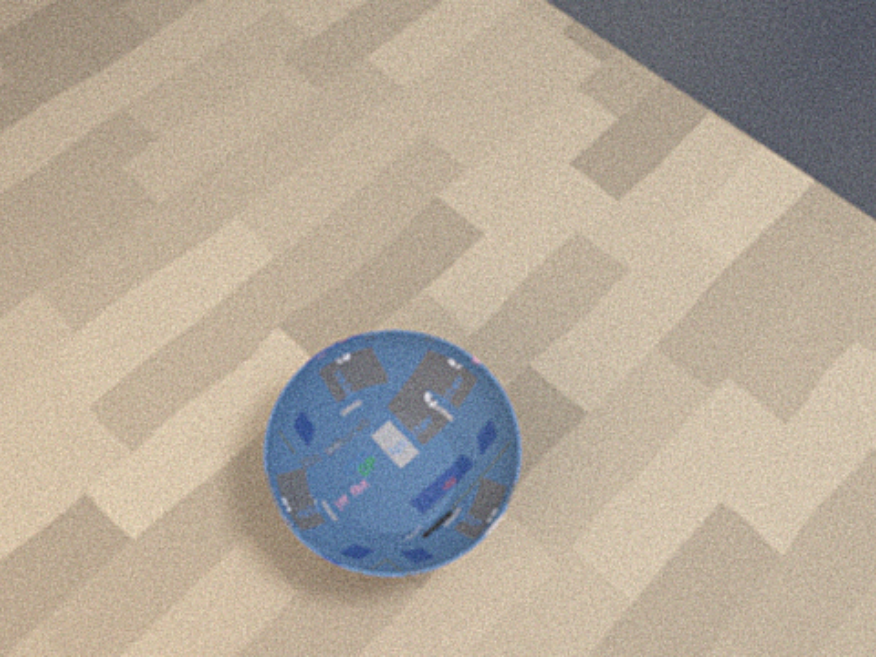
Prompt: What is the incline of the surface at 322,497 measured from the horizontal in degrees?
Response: 45 degrees

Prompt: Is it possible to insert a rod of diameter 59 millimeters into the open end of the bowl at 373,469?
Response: yes

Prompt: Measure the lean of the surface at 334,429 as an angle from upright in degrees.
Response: 47 degrees

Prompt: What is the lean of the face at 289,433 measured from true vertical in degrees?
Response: 31 degrees

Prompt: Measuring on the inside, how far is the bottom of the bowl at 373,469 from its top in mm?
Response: 40 millimeters

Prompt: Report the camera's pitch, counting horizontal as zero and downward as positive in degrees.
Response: 63 degrees

